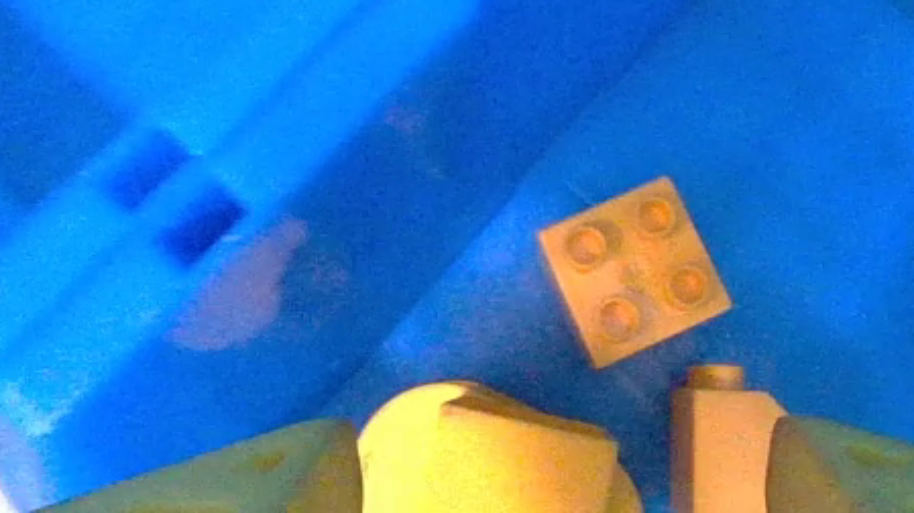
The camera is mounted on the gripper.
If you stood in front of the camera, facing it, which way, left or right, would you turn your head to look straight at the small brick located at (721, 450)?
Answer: Left
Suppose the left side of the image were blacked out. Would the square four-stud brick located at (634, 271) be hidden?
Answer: No
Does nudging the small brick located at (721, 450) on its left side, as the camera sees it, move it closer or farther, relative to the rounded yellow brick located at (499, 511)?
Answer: Farther
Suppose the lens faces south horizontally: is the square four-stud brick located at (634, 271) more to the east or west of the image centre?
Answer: West
